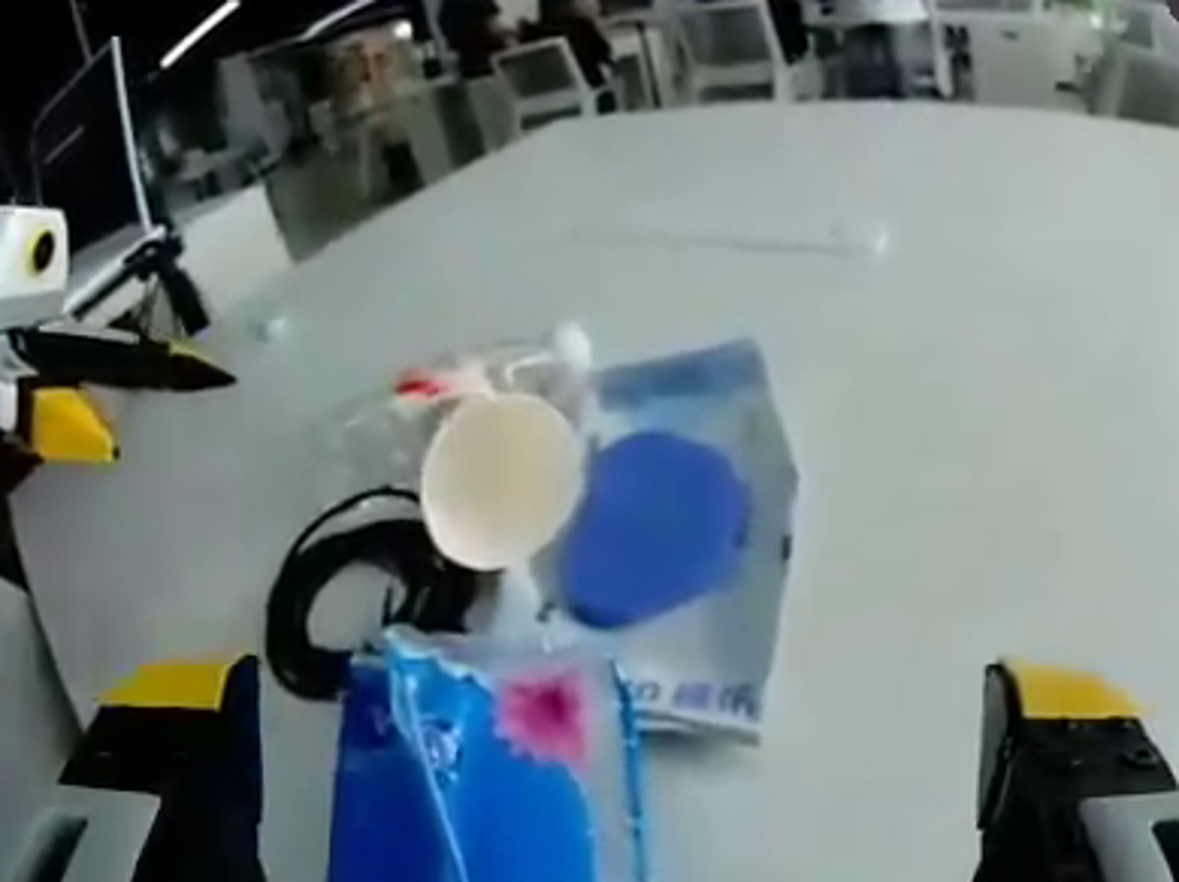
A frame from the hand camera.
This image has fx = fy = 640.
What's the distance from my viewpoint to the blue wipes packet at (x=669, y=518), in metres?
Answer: About 0.279 metres
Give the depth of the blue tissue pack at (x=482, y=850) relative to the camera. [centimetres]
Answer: About 14.7 centimetres
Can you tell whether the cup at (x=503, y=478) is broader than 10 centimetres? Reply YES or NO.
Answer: NO
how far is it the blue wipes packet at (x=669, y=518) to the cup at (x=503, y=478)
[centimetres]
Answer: About 7.5 centimetres
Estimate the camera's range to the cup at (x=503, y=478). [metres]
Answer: About 0.261 metres
